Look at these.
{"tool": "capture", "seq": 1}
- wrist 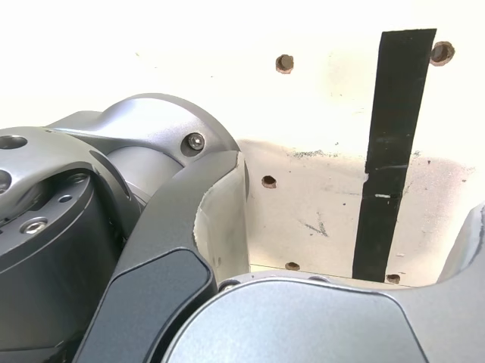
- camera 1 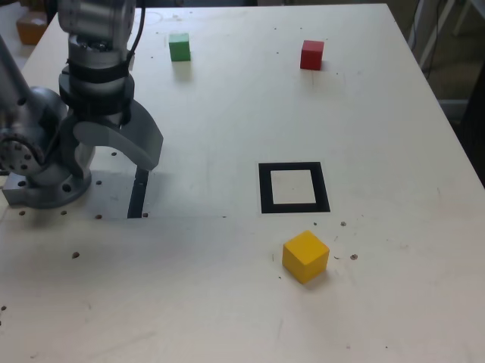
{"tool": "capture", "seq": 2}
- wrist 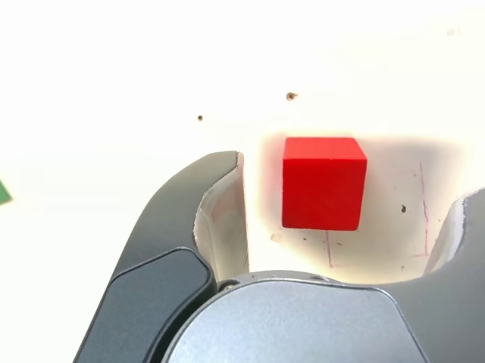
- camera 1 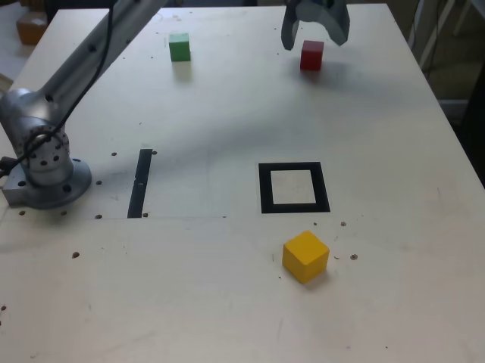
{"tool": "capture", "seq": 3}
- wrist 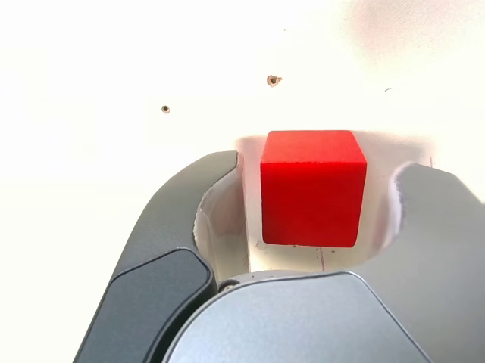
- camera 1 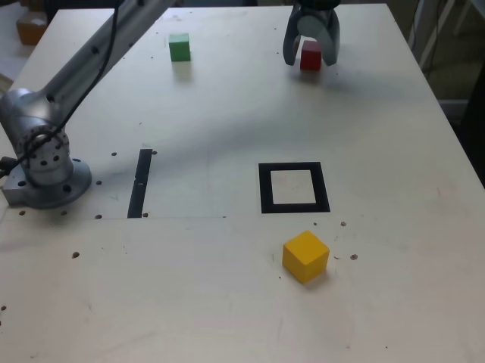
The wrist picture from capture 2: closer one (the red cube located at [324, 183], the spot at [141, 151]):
The red cube located at [324, 183]
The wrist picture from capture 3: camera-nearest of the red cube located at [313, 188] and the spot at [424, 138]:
The red cube located at [313, 188]
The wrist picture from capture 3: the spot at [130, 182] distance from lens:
177 millimeters
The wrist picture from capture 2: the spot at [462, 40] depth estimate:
144 millimeters
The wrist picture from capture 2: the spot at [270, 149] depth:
184 millimeters
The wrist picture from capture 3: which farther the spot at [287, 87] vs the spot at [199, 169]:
The spot at [287, 87]
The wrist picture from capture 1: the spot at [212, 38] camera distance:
141 millimeters
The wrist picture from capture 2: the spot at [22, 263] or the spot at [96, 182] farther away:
The spot at [22, 263]
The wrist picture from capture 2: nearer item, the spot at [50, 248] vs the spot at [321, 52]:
The spot at [321, 52]
